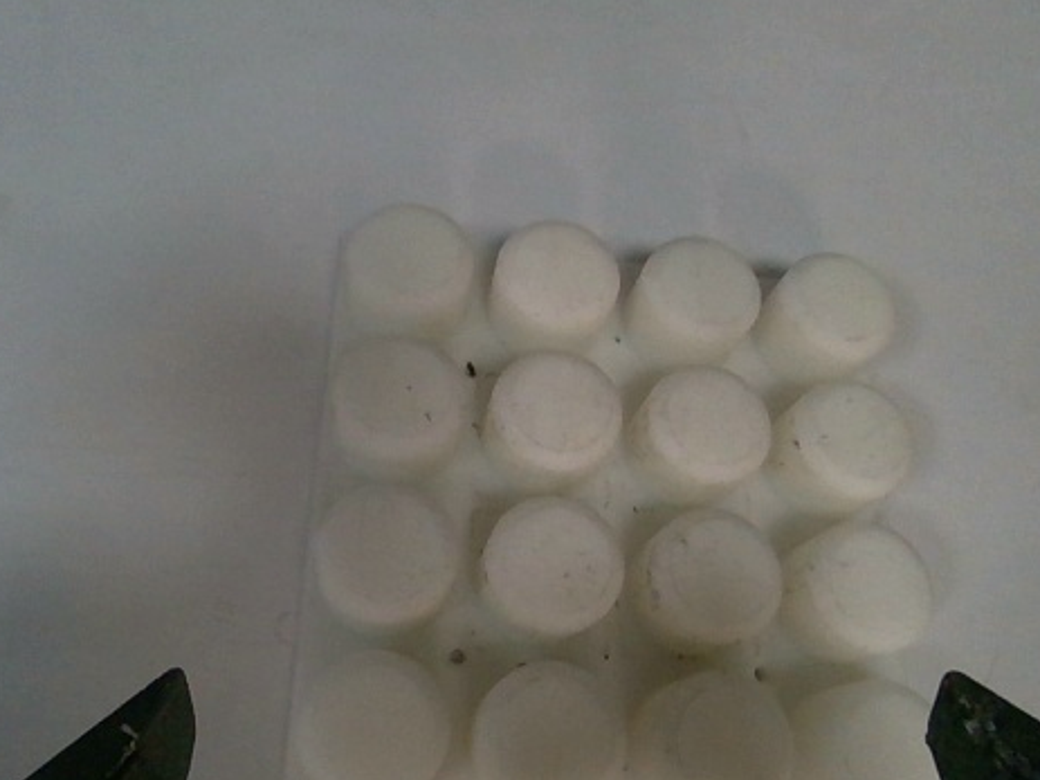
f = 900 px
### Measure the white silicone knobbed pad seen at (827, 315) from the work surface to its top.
1.5 centimetres.

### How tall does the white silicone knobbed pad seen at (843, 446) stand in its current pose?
1.6 centimetres.

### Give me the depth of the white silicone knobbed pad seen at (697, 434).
18.9 centimetres.

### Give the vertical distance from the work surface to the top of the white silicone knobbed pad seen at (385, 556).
2.0 centimetres.

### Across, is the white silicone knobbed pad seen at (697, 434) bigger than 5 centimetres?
No.

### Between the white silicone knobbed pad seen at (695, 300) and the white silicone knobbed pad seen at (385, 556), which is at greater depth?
The white silicone knobbed pad seen at (695, 300).

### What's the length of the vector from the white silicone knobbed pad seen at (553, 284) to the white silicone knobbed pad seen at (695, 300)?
3.3 centimetres.

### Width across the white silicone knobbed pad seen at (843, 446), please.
3.1 centimetres.

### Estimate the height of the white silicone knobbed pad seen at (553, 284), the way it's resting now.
1.5 centimetres.

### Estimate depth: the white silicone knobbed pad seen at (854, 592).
17.6 centimetres.

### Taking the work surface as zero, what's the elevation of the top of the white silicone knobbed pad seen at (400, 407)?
1.8 centimetres.

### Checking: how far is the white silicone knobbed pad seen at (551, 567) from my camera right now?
17.3 centimetres.

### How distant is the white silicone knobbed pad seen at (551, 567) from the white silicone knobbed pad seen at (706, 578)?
3.1 centimetres.

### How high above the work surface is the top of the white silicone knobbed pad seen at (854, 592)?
2.0 centimetres.

